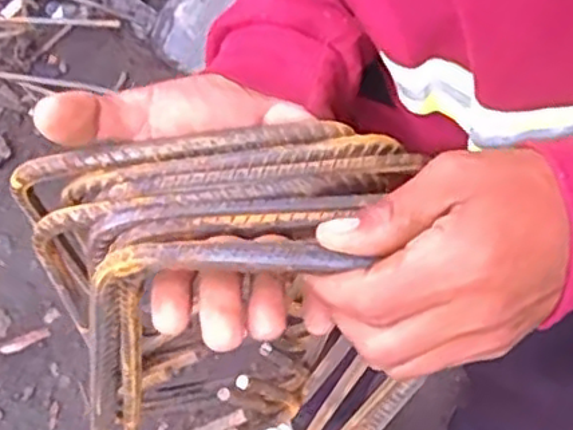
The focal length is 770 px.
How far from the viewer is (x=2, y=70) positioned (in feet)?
5.05

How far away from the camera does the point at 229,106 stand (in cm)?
37.4

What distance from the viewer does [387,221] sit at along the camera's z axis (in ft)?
0.99

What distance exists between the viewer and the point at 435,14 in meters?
0.30

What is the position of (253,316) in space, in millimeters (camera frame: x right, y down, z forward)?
(-13, 40, 298)

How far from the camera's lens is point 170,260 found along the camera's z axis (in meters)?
0.29

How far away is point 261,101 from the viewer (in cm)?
37.8

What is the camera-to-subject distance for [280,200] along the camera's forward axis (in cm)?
34.9

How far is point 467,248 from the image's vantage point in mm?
278

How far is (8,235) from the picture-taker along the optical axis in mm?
1343
